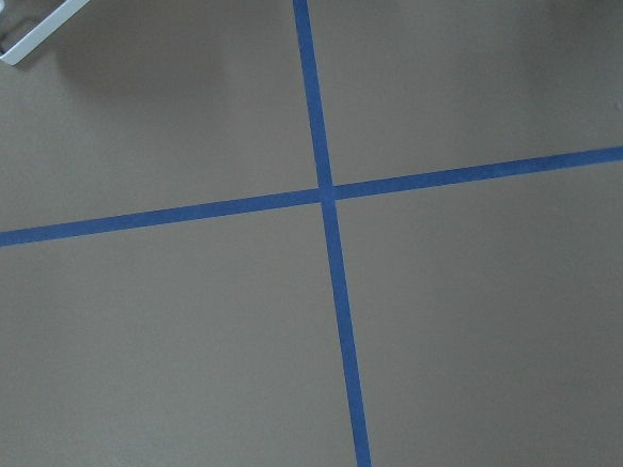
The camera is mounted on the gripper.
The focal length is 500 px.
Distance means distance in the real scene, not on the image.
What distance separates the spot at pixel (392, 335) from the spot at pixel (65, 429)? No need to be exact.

24 centimetres.

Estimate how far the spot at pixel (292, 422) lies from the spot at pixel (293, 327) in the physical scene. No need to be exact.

7 centimetres.

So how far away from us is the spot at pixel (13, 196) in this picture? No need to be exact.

35 centimetres.

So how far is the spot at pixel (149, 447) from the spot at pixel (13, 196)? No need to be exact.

20 centimetres.

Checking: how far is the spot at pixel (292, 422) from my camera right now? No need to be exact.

34 centimetres.

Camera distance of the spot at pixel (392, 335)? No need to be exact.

34 centimetres.

